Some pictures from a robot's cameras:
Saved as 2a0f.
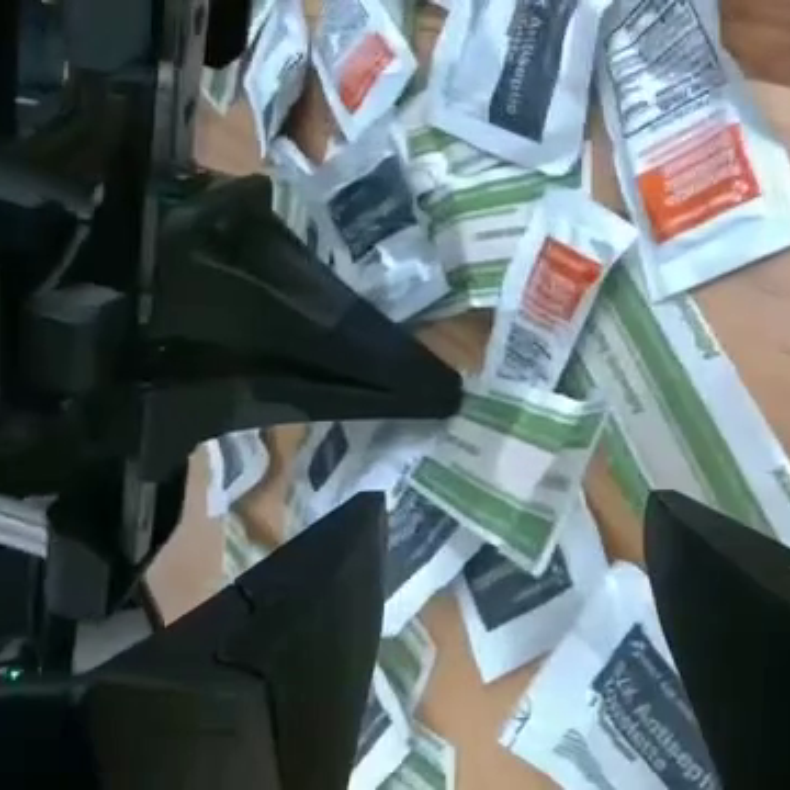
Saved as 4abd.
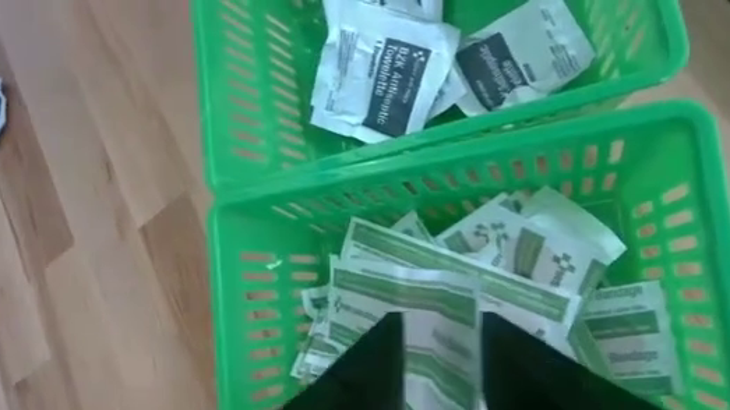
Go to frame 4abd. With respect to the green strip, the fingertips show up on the left side of the frame.
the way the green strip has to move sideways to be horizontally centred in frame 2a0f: left.
